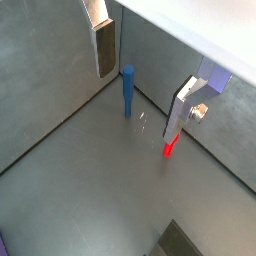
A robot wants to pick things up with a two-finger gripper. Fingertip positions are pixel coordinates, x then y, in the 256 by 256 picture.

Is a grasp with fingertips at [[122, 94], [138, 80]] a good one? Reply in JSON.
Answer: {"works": true}

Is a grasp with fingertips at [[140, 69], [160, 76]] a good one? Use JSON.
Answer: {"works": false, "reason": "misses"}

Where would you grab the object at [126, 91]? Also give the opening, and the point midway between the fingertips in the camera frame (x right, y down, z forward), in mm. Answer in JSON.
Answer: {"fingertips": [[117, 85], [138, 85]], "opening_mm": 44, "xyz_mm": [7, -67, 323]}

